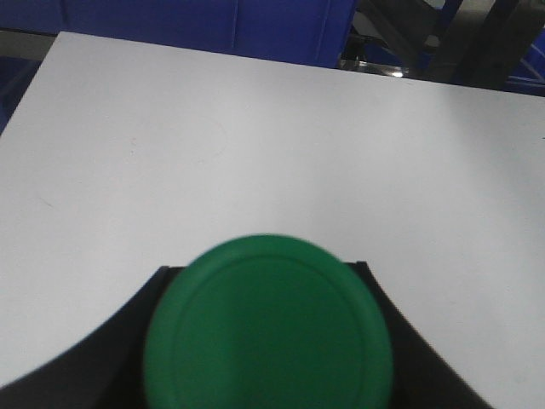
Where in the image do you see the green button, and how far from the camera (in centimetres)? (x=268, y=328), 8 cm
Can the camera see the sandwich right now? No
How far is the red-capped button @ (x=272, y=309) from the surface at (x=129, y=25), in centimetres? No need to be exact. There isn't a red-capped button in this view.
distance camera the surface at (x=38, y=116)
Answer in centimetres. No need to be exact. 33 cm
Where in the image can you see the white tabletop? (x=256, y=146)
